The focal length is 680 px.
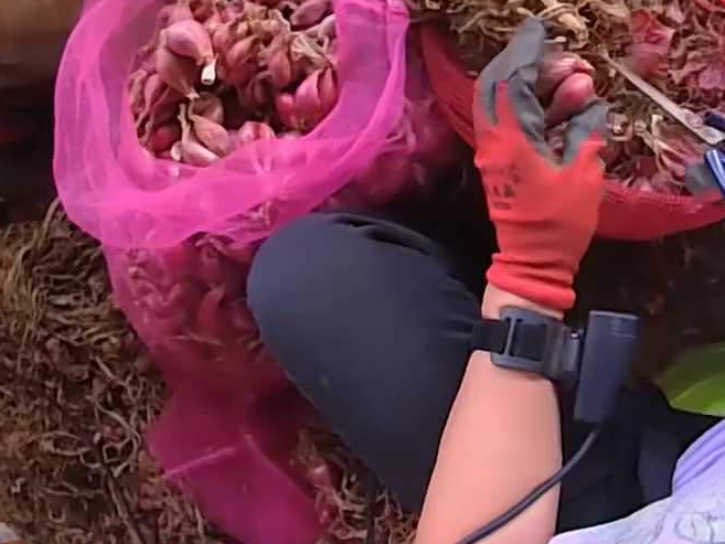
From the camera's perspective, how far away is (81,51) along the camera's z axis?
1.841 ft

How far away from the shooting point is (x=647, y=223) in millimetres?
505

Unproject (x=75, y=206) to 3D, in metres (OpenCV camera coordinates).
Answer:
(-0.231, -0.042, 0.507)

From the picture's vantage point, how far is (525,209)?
38.4cm

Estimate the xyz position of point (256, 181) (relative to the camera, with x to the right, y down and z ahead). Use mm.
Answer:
(-84, -68, 527)

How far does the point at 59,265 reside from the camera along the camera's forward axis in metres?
1.023

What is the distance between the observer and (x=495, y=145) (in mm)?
393

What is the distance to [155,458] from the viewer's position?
99.3 cm

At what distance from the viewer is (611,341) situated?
38.6cm

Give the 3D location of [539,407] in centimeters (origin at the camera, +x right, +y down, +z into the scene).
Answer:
(10.3, 8.4, 39.5)

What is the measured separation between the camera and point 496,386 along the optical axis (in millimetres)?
394

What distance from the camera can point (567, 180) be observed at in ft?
1.253
